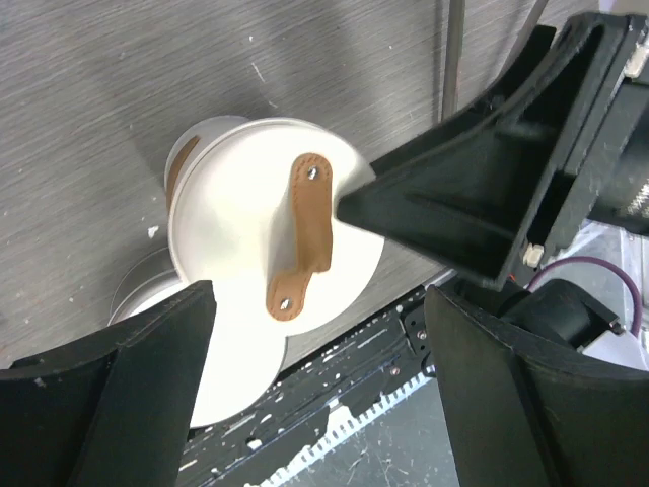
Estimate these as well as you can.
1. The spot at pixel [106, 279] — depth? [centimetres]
32.0
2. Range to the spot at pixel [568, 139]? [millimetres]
136
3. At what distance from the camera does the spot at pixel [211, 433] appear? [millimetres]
403
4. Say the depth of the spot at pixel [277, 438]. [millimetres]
435
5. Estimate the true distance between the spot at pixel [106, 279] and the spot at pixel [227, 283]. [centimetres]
18.8
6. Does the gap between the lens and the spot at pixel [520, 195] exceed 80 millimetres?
yep
